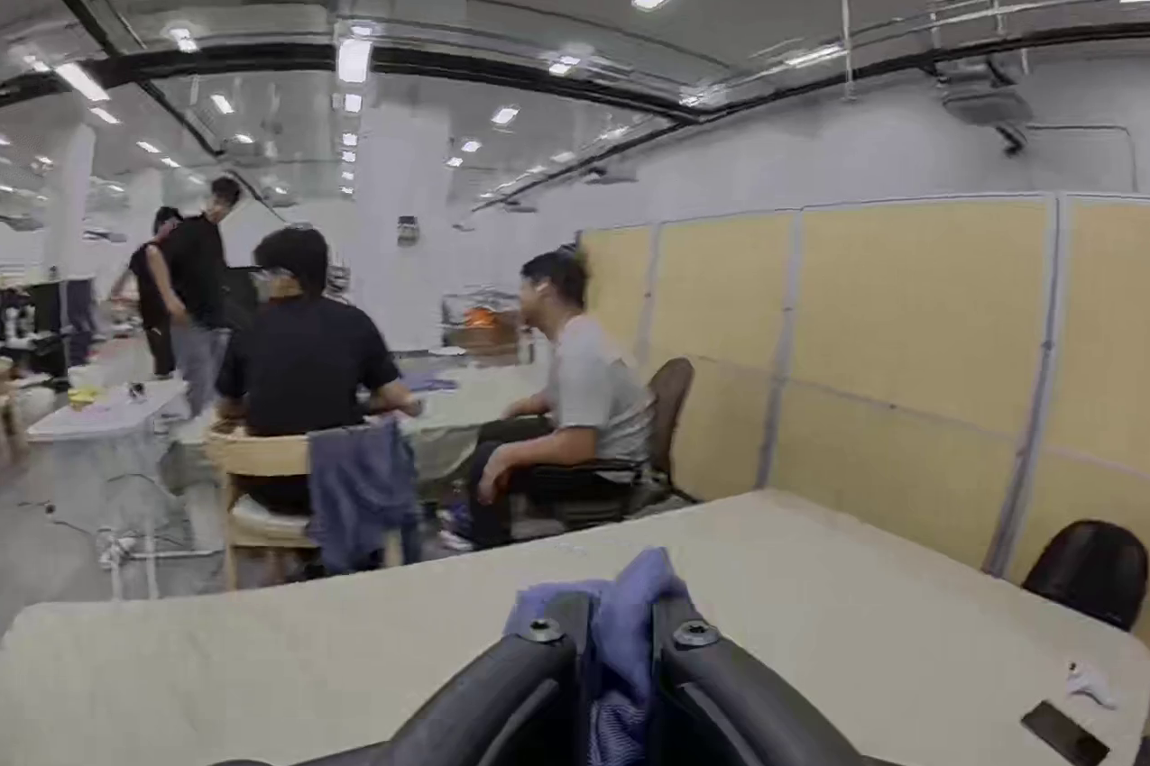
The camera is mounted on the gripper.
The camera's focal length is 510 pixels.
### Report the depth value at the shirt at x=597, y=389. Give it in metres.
1.461

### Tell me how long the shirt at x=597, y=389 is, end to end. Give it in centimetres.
44.8

